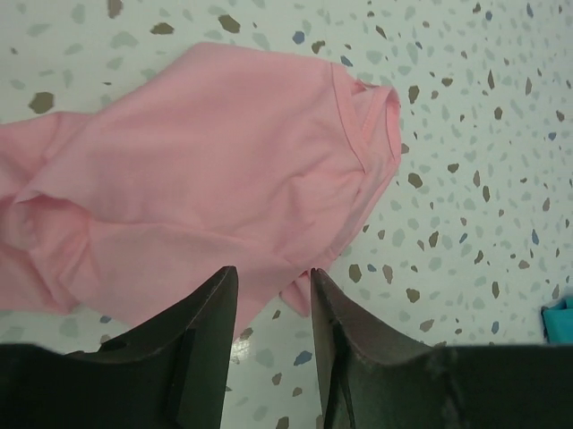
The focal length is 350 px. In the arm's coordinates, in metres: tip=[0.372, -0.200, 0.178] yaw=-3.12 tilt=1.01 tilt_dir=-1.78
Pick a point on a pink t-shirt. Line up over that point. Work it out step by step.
Pink t-shirt: pixel (249, 160)
Going straight down, the gripper lands at: (213, 267)
Error right in the image ≈ 0.025 m
Error up in the image ≈ 0.093 m
Image right, in the arm's axes = (cos(yaw), sin(yaw)) = (cos(-3.12), sin(-3.12)) = (-1.000, -0.022)
Image up, in the arm's axes = (-sin(yaw), cos(yaw)) = (0.022, -1.000)
Move = error right * image right + error up * image up = 0.025 * (-1.000, -0.022) + 0.093 * (0.022, -1.000) = (-0.023, -0.094) m
Target = tip + move = (0.372, -0.200) + (-0.023, -0.094) = (0.349, -0.294) m
Length of the move = sqrt((-0.023)^2 + (-0.094)^2) = 0.097 m
Already lined up (within 0.02 m)? 0.097 >= 0.02, so no
